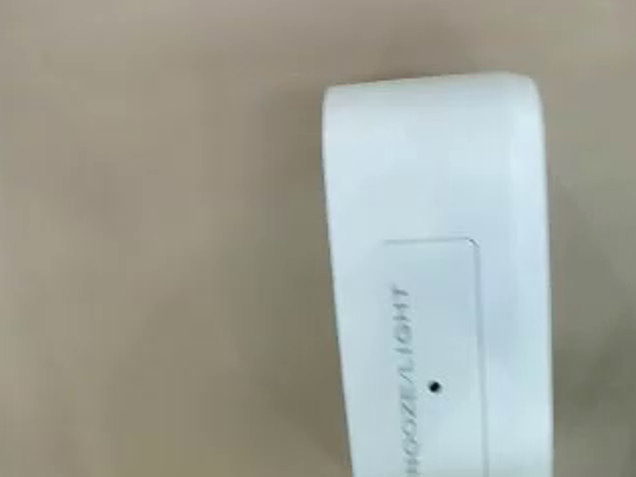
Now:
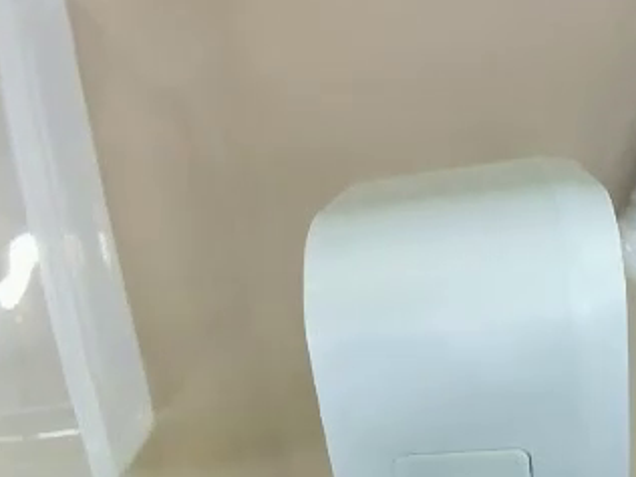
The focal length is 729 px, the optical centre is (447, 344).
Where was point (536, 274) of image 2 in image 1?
moved
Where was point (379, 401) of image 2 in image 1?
moved
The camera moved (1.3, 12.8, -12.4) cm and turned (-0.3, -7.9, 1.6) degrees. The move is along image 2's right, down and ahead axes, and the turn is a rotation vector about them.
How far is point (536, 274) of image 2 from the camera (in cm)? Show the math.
In image 1: it moved, so can't triangulate
Estimated depth ≈ 9.8 cm
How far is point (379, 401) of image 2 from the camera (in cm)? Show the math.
In image 1: it moved, so can't triangulate
Estimated depth ≈ 10.4 cm
